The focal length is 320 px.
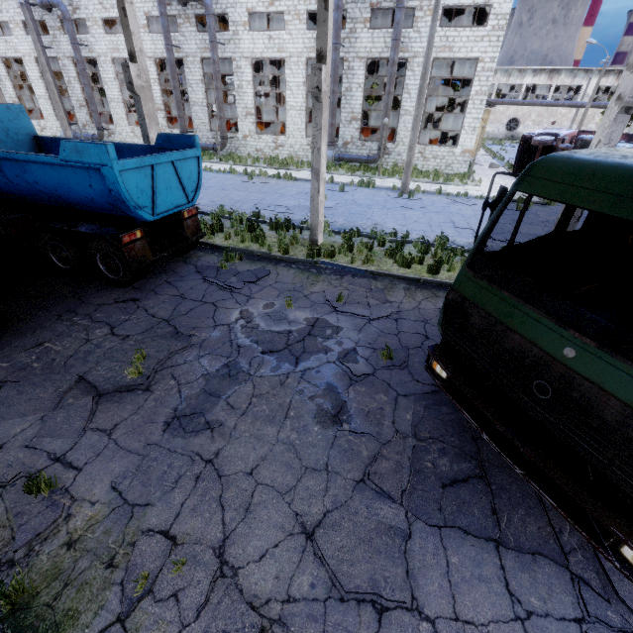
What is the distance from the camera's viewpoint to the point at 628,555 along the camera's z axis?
2.50 metres

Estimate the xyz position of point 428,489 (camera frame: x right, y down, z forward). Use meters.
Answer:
(1.41, 2.18, 3.98)

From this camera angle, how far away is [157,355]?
5.87 m

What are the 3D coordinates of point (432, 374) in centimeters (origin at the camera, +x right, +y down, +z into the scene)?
(156, 79, 427)

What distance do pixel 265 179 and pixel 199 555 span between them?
782 inches

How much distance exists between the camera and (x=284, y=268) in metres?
9.27

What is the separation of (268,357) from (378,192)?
15027mm

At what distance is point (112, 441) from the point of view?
4435 mm

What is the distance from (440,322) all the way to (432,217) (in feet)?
38.5

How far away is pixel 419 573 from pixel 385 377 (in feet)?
9.34

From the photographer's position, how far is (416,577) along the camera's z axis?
326cm

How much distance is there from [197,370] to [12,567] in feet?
10.0

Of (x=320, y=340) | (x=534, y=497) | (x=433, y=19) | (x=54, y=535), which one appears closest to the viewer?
(x=54, y=535)

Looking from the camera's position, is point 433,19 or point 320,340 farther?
point 433,19

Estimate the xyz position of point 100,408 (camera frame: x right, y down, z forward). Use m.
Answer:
(-3.33, 1.42, 4.89)

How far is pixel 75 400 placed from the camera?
16.1 ft

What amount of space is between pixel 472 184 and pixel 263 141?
17.4 meters

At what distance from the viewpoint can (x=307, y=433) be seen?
465 centimetres

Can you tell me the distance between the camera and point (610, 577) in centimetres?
321

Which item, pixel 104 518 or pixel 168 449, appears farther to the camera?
pixel 168 449

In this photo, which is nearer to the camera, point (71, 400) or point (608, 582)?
point (608, 582)

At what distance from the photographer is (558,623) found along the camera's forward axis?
9.81ft

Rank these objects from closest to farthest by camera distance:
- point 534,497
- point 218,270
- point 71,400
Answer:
point 534,497, point 71,400, point 218,270
